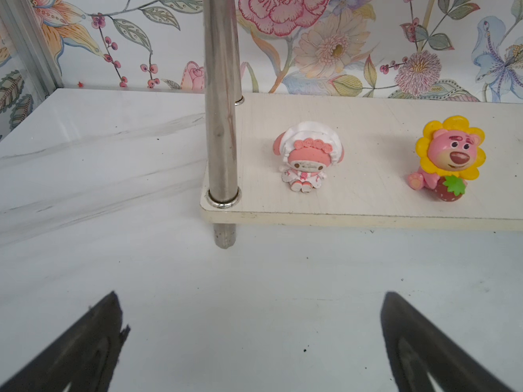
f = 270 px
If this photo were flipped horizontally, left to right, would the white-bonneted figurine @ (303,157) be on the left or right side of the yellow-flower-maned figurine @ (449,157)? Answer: right
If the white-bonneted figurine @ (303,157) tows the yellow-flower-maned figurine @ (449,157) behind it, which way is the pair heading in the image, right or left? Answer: left
